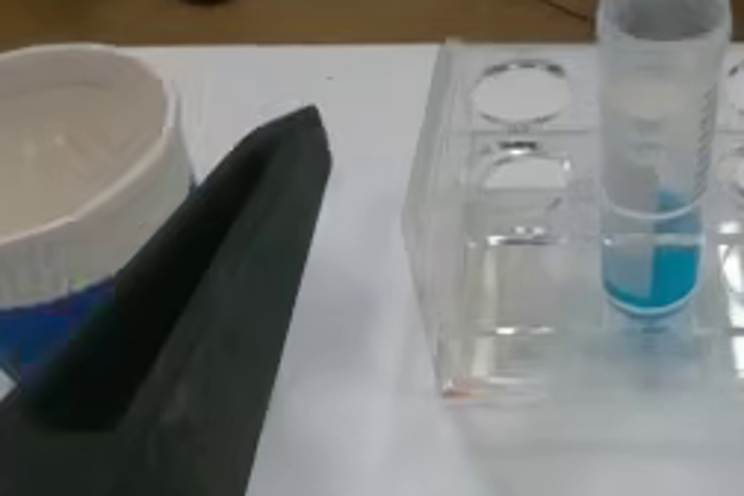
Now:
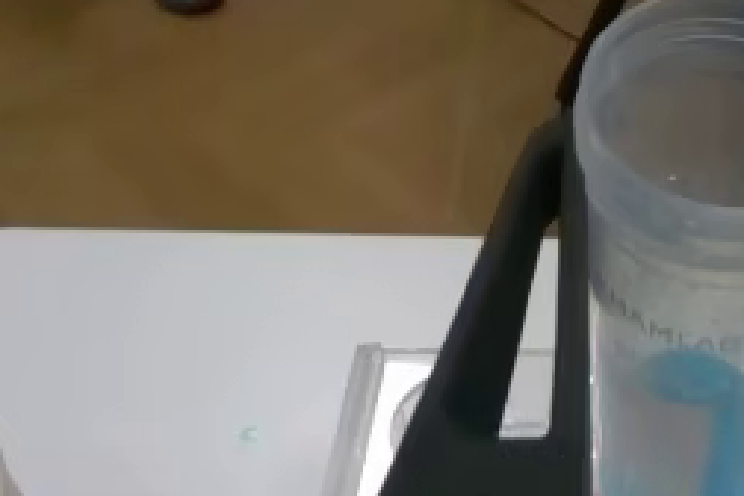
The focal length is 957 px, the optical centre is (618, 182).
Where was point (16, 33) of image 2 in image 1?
[37, 26]
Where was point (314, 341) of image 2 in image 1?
[386, 114]
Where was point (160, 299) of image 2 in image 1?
[250, 91]
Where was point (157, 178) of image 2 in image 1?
hidden
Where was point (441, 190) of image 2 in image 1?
hidden
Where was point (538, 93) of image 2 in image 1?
hidden
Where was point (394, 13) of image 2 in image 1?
out of view
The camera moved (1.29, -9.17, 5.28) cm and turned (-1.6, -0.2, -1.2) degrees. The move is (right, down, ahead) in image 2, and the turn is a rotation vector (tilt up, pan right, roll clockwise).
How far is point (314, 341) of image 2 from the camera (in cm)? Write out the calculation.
In image 1: (386, 114)
Lens distortion: small
With the camera's turn undone = (386, 114) rotated by (1.6, 0.2, 1.2) degrees = (391, 82)
Parallax in y = 82 − 341 = -259 px
Pixels from centre = 82 − 182 = -100 px
Depth = (focal length × move down − pixels from centre × move ahead) ÷ parallax = (957 × (-9.17) − (-100) × 5.28) ÷ (-259) = (-8775.69 − (-528)) ÷ (-259) = -8247.69 ÷ (-259) = 31.8 cm
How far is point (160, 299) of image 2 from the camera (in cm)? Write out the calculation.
In image 1: (250, 91)
Lens distortion: small
With the camera's turn undone = (250, 91) rotated by (1.6, 0.2, 1.2) degrees = (255, 56)
Parallax in y = 56 − 299 = -243 px
Pixels from centre = 56 − 182 = -126 px
Depth = (focal length × move down − pixels from centre × move ahead) ÷ parallax = (957 × (-9.17) − (-126) × 5.28) ÷ (-243) = (-8775.69 − (-665.28)) ÷ (-243) = -8110.41 ÷ (-243) = 33.4 cm
